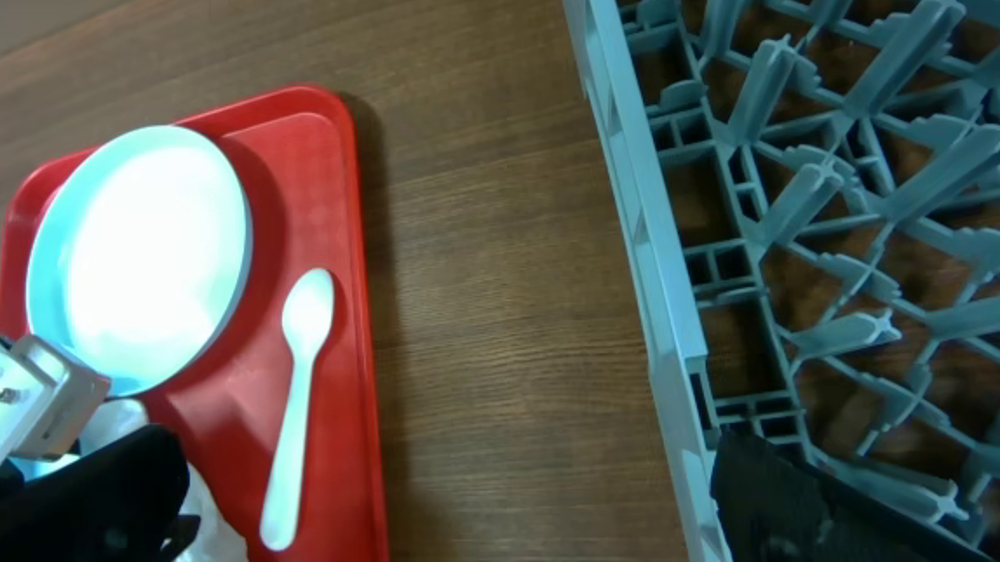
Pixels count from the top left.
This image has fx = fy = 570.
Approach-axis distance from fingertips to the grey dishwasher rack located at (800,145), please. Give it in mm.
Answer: roughly 180 mm
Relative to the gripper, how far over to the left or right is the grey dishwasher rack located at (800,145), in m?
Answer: right: 0.160 m
